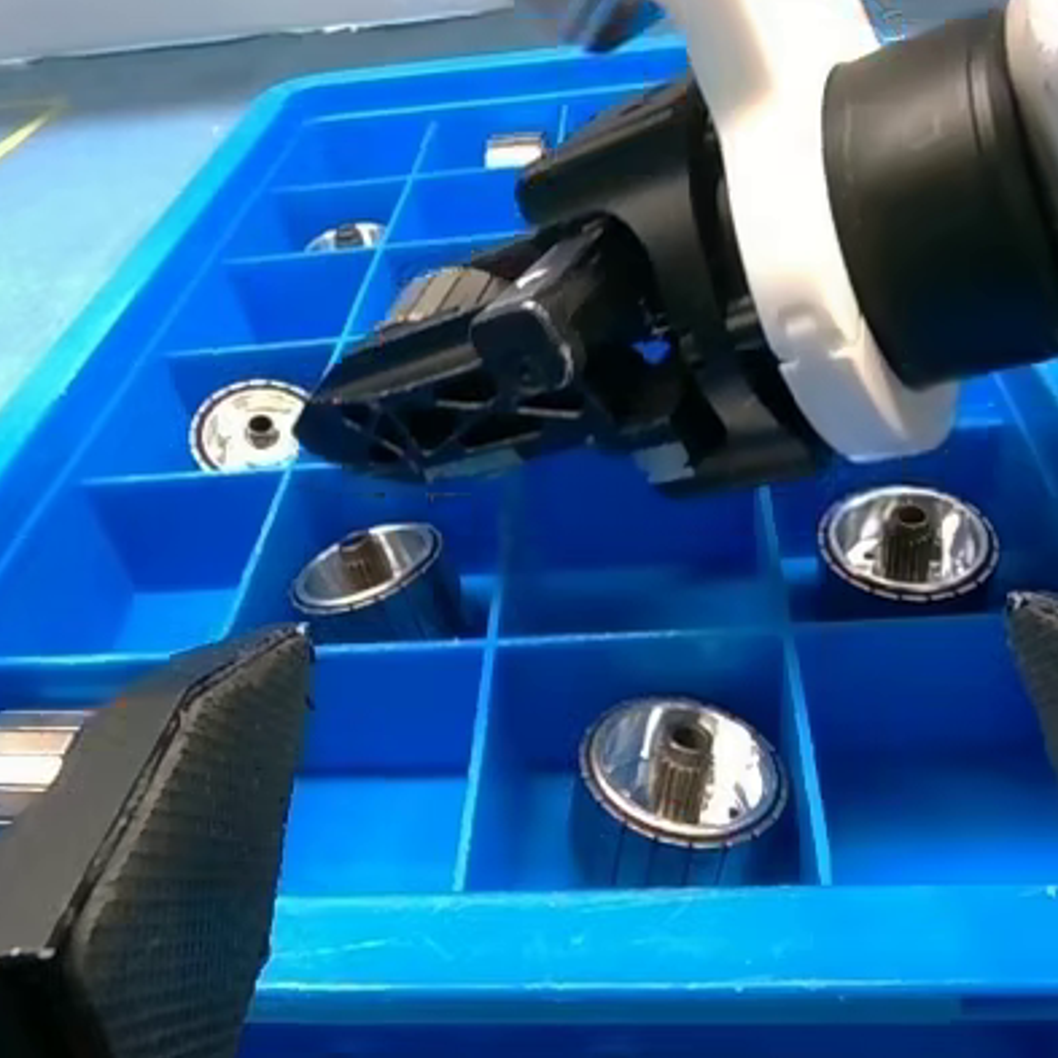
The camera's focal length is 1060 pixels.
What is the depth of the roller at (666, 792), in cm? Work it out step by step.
Real span ≈ 3.3 cm
Edge pixels: (574, 792), (784, 792)
Apparent span = 784 - 574 = 210 px
Depth = focal length · real span / apparent span = 1060 · 3.3 / 210 = 16.7 cm
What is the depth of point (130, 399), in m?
0.260
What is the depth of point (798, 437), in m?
0.151
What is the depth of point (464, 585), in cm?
23.9
